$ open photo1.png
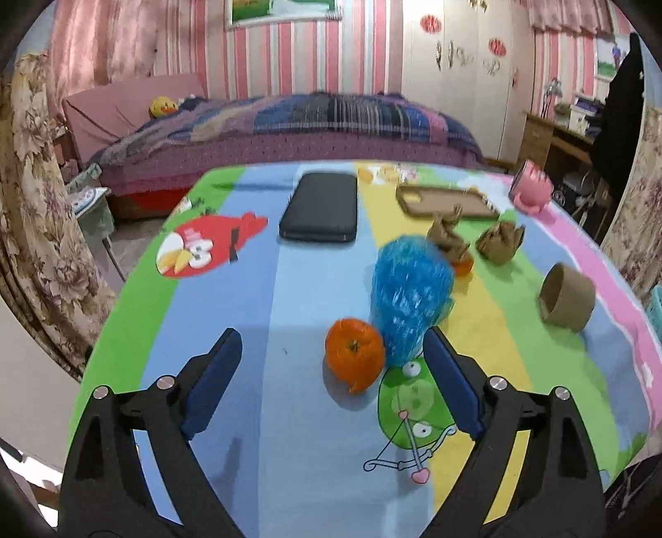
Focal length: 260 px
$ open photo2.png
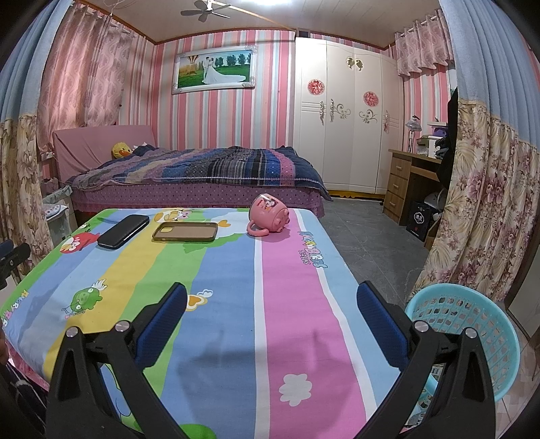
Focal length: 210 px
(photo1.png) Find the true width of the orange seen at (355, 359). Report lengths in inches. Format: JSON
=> {"answer_in": 1.5}
